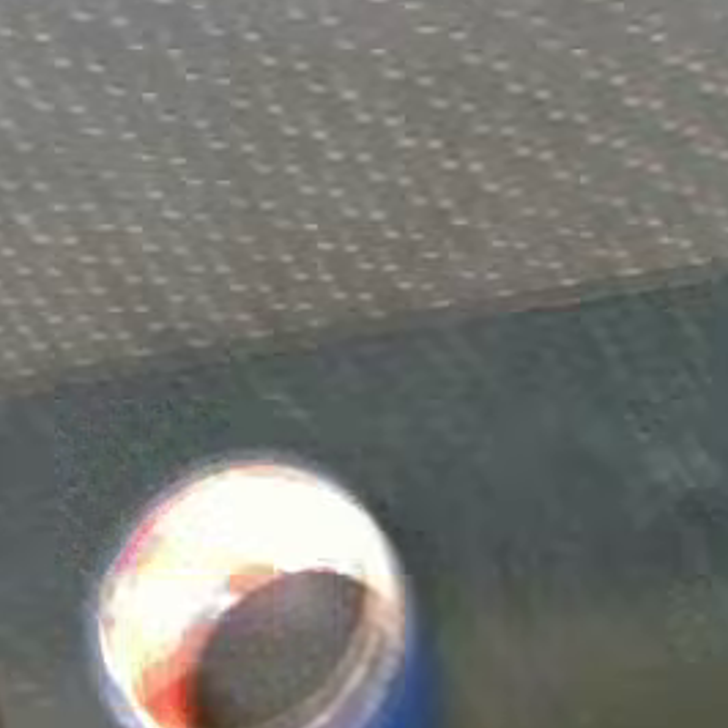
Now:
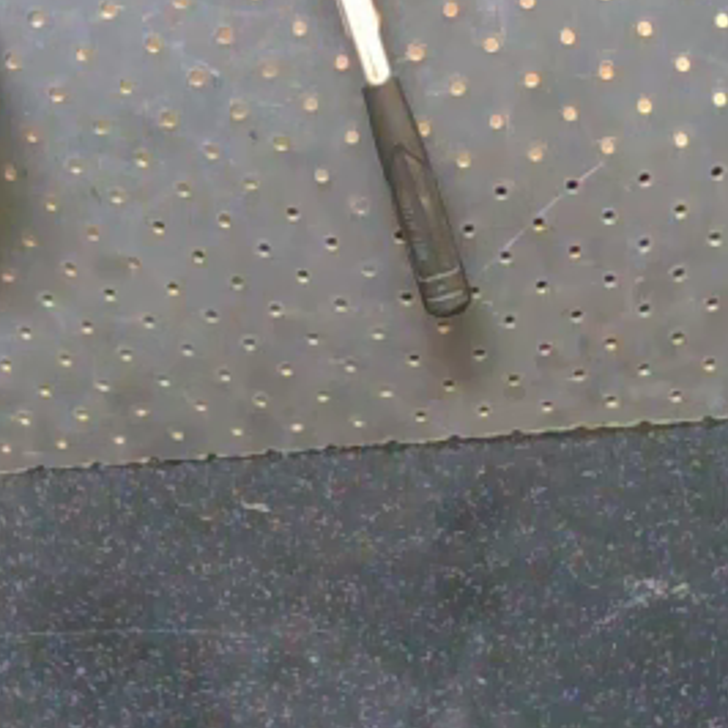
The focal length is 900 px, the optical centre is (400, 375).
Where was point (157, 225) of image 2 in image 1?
[128, 141]
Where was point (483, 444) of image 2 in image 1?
[495, 315]
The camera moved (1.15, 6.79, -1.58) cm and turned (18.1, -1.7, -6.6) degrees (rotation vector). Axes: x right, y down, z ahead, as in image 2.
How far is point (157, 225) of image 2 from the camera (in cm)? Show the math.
Match in image 1: (128, 141)
Lens distortion: small
Without the rotation = (128, 141) rotated by (-18.1, 1.7, 6.6) degrees = (177, 404)
Shift in y = 404 − 225 = 179 px
Pixels from centre = 404 − 375 = 29 px
Depth = (focal length × move down − pixels from centre × move ahead) / shift = (900 × 6.79 − 29 × (-1.58)) / 179 = (6111 − (-45.82)) / 179 = 6156.82 / 179 = 34.4 cm
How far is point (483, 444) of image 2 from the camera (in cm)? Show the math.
Match in image 1: (495, 315)
Lens distortion: small
Without the rotation = (495, 315) rotated by (-18.1, 1.7, 6.6) degrees = (515, 617)
Shift in y = 617 − 444 = 173 px
Pixels from centre = 617 − 375 = 242 px
Depth = (focal length × move down − pixels from centre × move ahead) / shift = (900 × 6.79 − 242 × (-1.58)) / 173 = (6111 − (-382.36)) / 173 = 6493.36 / 173 = 37.5 cm
